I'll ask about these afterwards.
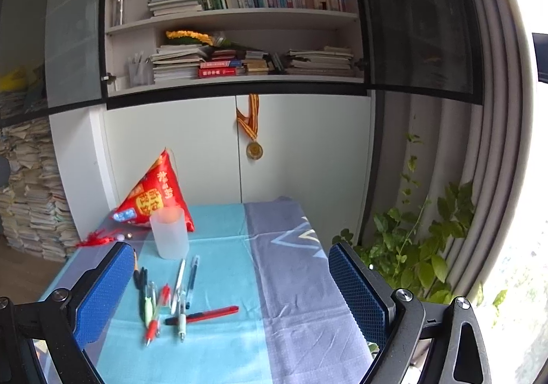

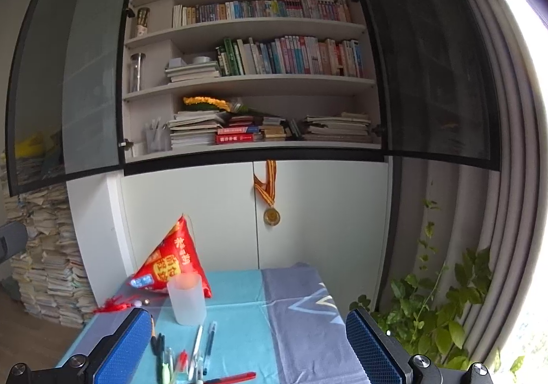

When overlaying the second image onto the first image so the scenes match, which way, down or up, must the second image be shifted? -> up
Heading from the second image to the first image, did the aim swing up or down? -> down
